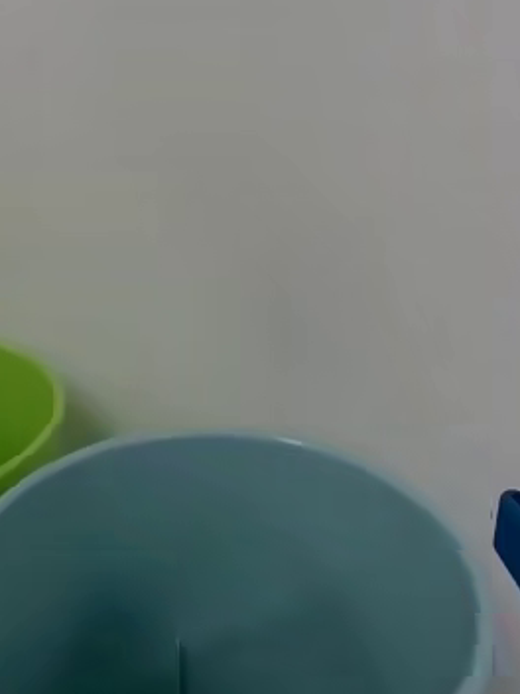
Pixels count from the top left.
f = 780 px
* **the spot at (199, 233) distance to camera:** 333 millimetres.
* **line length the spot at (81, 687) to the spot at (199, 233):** 196 millimetres.
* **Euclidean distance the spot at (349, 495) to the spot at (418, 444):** 35 millimetres.
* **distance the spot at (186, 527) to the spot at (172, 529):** 6 millimetres.
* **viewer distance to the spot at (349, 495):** 306 millimetres.
